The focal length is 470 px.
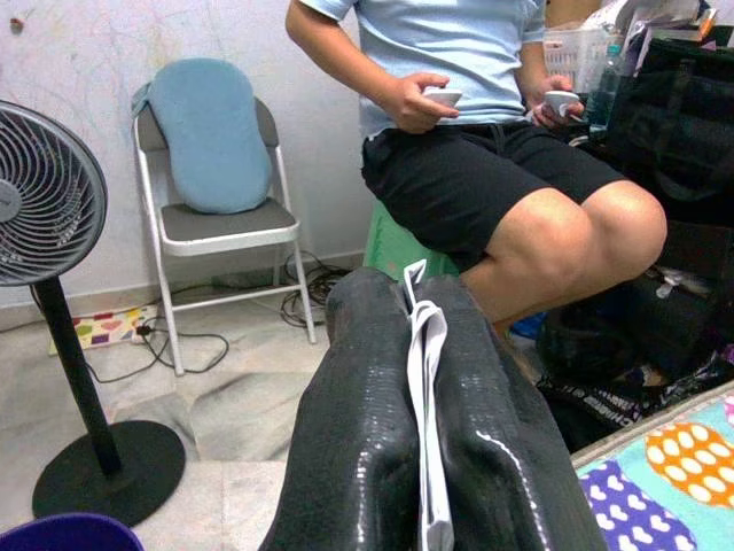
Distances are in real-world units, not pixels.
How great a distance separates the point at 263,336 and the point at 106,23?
3.099 feet

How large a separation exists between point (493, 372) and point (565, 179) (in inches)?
31.18

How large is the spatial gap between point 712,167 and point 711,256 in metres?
0.174

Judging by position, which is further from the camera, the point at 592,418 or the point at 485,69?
the point at 592,418

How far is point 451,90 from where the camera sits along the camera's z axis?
0.778 m

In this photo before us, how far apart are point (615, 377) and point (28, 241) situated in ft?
4.084

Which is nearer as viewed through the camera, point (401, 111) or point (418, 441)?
point (418, 441)

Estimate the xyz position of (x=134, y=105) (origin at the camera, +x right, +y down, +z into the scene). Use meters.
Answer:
(-0.643, -0.463, 1.293)

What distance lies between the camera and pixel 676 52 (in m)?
0.963

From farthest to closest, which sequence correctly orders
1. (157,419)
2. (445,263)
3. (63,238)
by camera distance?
(157,419) > (445,263) > (63,238)

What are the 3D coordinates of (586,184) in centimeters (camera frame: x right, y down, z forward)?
(35.3, -14.1, 75.0)

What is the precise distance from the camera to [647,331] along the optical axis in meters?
1.070

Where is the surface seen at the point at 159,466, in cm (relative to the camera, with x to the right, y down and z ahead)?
(-44.2, 41.4, 99.8)

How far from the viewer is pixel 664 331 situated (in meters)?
1.037

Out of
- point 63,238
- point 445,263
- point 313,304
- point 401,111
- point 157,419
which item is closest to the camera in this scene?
point 63,238

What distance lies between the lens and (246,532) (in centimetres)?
89.8

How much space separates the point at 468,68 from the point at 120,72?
971 millimetres

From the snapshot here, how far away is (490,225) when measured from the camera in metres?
0.699

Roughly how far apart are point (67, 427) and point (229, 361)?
0.404 m

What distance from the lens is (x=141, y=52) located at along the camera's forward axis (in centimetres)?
127.6

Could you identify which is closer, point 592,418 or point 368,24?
point 368,24

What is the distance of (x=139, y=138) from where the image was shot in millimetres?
1274

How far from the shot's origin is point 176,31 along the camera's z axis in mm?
1286
